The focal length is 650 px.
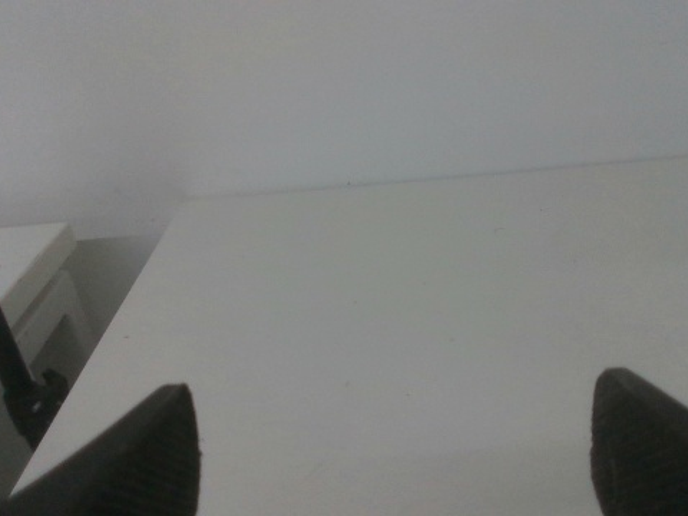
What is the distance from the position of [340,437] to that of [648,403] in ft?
0.84

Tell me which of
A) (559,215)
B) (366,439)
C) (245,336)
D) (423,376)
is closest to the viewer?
(366,439)

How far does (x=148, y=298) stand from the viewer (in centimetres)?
49.2

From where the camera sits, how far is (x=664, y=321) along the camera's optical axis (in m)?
0.38

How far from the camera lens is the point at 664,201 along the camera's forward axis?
20.56 inches

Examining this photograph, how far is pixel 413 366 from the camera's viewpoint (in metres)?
0.38

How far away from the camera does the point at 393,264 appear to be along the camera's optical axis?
489mm

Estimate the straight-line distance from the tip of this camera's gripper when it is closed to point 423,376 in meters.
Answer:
0.26

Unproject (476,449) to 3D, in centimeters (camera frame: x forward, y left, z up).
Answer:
(31.7, -6.5, -9.5)

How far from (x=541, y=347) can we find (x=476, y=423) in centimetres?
7.4

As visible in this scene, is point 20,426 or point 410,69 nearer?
point 20,426

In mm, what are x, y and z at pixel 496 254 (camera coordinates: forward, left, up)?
(482, -115, 3)

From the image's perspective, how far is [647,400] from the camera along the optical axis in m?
0.10

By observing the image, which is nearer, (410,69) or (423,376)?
(423,376)

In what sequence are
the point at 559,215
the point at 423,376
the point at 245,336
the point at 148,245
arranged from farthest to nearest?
the point at 148,245 > the point at 559,215 > the point at 245,336 > the point at 423,376

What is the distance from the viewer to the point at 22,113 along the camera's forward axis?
0.61 m

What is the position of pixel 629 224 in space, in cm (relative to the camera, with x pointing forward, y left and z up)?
(49.5, -22.3, 2.6)

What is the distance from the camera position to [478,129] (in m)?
0.59

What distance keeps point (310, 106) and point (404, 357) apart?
0.29 m

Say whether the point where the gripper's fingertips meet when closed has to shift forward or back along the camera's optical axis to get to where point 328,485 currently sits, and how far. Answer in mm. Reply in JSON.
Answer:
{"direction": "forward", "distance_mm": 193}

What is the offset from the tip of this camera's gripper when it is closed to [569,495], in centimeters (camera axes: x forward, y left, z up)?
(16.8, -9.0, -7.7)

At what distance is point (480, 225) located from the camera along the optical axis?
526 mm

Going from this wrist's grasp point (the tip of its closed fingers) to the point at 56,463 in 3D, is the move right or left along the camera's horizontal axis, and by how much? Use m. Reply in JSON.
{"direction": "left", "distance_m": 0.163}

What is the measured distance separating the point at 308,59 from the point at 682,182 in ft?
1.12

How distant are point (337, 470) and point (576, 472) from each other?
11.4cm

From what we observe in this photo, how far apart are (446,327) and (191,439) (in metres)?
0.31

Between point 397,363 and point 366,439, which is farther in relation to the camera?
point 397,363
